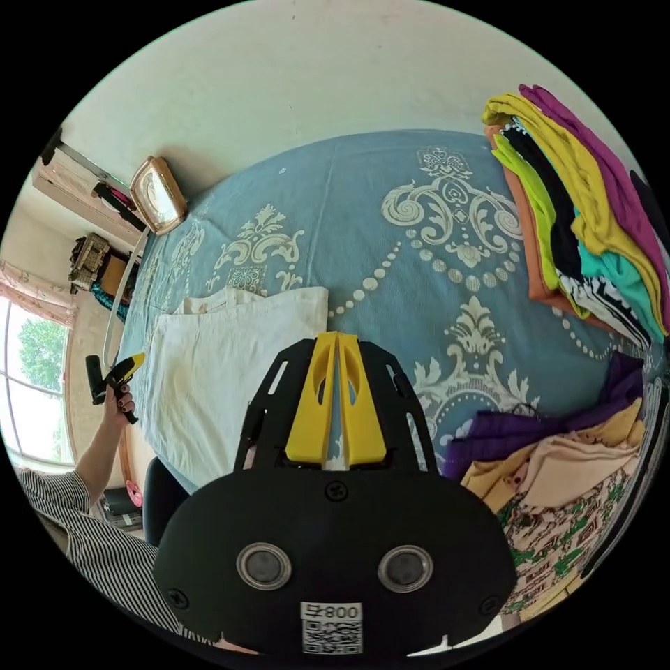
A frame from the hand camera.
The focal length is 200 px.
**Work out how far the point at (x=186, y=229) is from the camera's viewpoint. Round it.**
about 70 centimeters

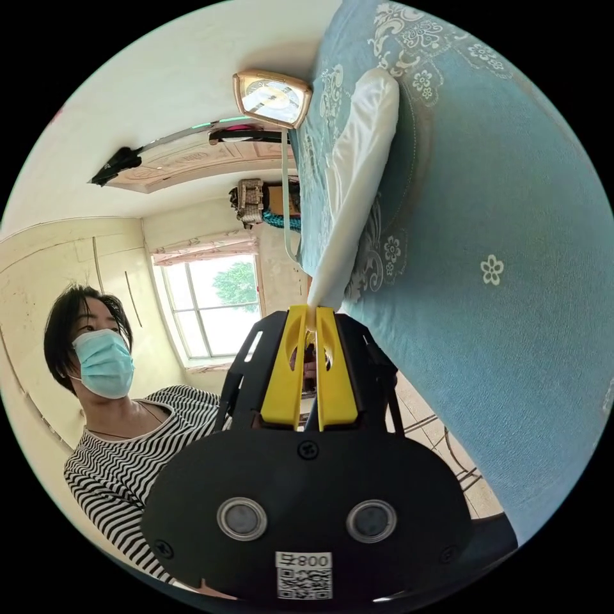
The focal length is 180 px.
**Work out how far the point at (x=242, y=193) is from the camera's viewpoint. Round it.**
about 231 centimeters

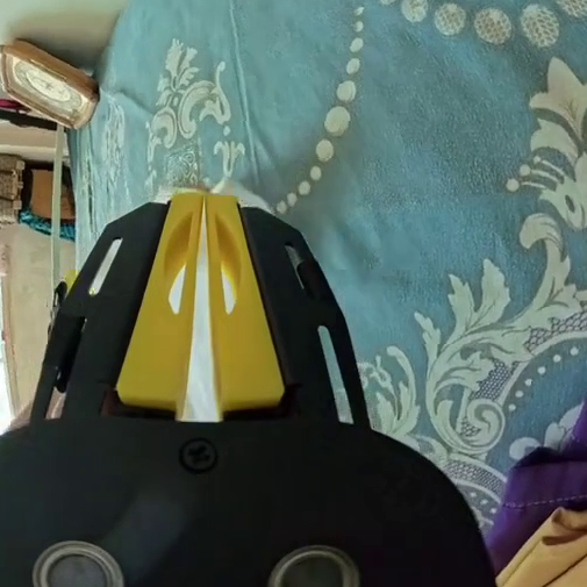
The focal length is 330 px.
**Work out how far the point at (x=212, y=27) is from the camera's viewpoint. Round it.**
about 35 centimeters

